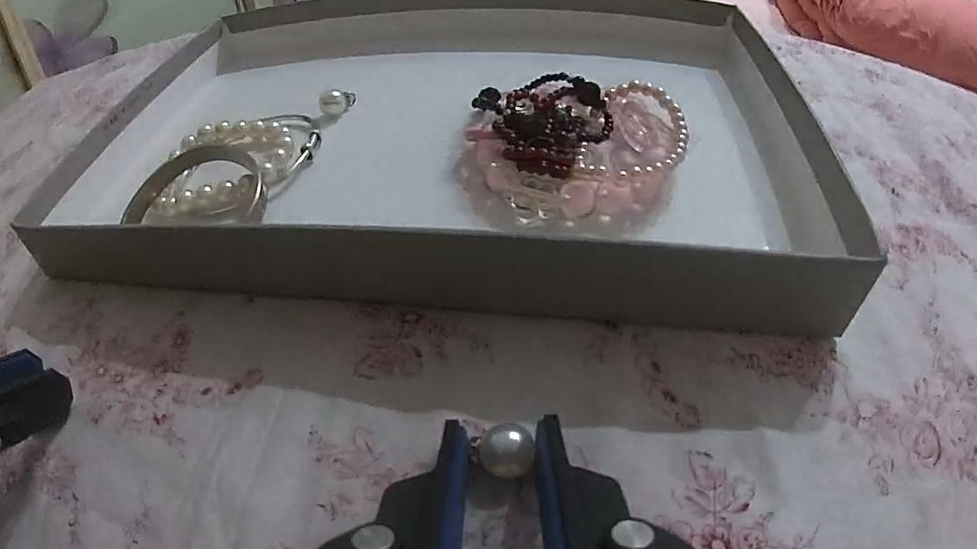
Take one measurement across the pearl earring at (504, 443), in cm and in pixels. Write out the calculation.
Real size ~ 1.3 cm
Edges: (503, 423), (507, 478)
Size in pixels = sqrt((507 - 503)**2 + (478 - 423)**2) = 55 px
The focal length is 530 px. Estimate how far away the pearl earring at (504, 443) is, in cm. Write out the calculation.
Depth = focal length * real size / size in pixels = 530 * 1.3 / 55 = 12.5 cm
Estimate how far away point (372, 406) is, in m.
0.14
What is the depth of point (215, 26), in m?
0.28
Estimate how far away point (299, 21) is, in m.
0.28
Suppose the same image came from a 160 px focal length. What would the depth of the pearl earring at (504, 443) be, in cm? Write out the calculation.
Depth = focal length * real size / size in pixels = 160 * 1.3 / 55 = 3.8 cm
